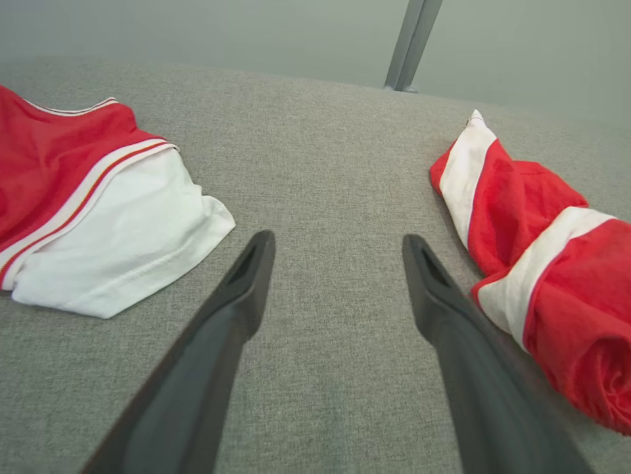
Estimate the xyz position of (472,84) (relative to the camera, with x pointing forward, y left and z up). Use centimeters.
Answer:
(71.9, -36.8, 35.8)

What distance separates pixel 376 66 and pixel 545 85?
0.44m

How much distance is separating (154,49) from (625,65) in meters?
1.04

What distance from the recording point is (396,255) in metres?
0.22

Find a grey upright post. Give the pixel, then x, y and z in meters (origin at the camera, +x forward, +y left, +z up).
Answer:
[411, 39], at (0.621, -0.195, 0.400)

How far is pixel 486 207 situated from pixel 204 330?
216mm

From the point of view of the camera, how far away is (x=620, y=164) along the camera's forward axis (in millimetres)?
368

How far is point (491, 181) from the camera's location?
0.758 feet

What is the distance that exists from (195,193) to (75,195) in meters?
0.07

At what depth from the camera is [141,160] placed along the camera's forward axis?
217mm

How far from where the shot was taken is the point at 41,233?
179mm

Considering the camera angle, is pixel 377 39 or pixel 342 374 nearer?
pixel 342 374

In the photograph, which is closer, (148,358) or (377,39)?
(148,358)

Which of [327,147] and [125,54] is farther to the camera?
[125,54]

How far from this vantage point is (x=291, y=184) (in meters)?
0.25

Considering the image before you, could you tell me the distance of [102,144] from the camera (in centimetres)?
21.8

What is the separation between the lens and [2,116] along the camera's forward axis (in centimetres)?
22.7

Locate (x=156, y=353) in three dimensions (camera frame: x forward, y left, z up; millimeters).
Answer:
(162, 79, -58)

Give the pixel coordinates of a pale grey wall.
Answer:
(171,26)
